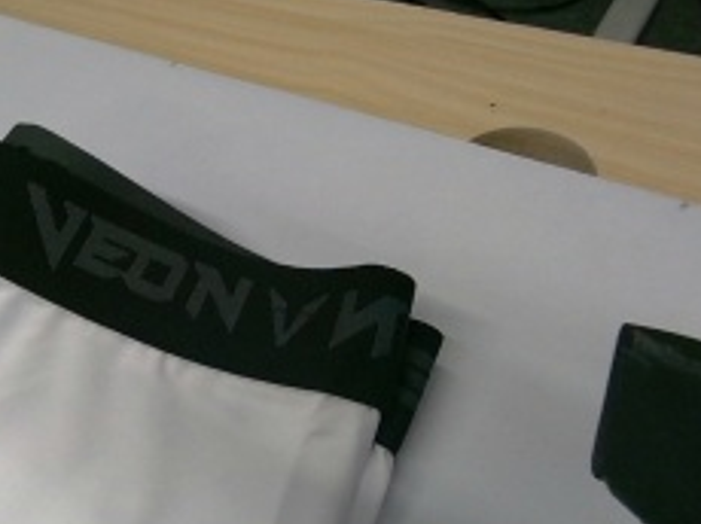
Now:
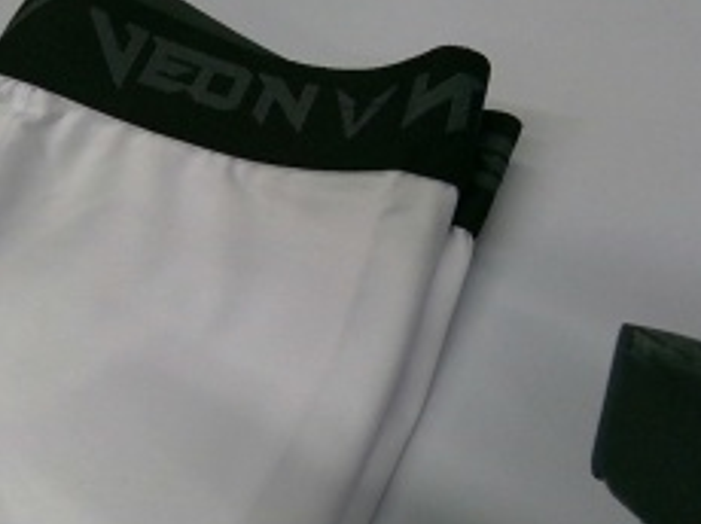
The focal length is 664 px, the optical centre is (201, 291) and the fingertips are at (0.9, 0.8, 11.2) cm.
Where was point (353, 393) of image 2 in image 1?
out of view
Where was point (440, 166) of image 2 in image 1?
[364, 389]
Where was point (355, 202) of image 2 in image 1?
[282, 416]
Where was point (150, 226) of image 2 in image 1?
[79, 412]
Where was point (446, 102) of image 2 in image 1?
[372, 326]
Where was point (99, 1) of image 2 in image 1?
[37, 175]
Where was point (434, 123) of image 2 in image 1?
[360, 346]
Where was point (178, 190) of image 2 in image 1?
[108, 381]
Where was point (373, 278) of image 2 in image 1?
[296, 497]
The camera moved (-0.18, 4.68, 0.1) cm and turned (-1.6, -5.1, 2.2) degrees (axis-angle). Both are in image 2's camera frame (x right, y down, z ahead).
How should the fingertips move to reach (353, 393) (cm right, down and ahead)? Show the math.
Same point in image 1: out of view, so can't triangulate
Estimated depth ≈ 15.1 cm
Right of the camera = (x - centre x) × depth / focal length = (353 - 201) × 15.1 / 664 = 3.5 cm
Down from the camera = (y - centre y) × depth / focal length = (393 - 291) × 15.1 / 664 = 2.3 cm
Offset = (right, down, depth) - fingertips = (3.5, 2.3, 15.1) - (0.9, 0.8, 11.2) = (2.6, 1.5, 3.9) cm
If I closed now, would that point be between the fingertips? no
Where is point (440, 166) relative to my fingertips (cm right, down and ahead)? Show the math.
Same point in image 1: (364, 389)
Lens distortion: small
With the camera's turn undone = (364, 389) rotated by (1.6, 5.1, -2.2) degrees = (431, 365)
Disparity in y = 365 - 166 = 199 px
Pixels from centre = 365 - 291 = 74 px
Depth = (focal length × move down - pixels from centre × move ahead) / disparity = (664 × 4.68 - 74 × 0.1) / 199 = (3107.52 - 7.4) / 199 = 3100.12 / 199 = 15.6 cm
Right of the camera = (x - centre x) × depth / focal length = (440 - 201) × 15.6 / 664 = 5.6 cm
Down from the camera = (y - centre y) × depth / focal length = (166 - 291) × 15.6 / 664 = -2.9 cm
Offset = (right, down, depth) - fingertips = (5.6, -2.9, 15.6) - (0.9, 0.8, 11.2) = (4.7, -3.7, 4.4) cm
If I closed now, would that point be between the fingertips? no
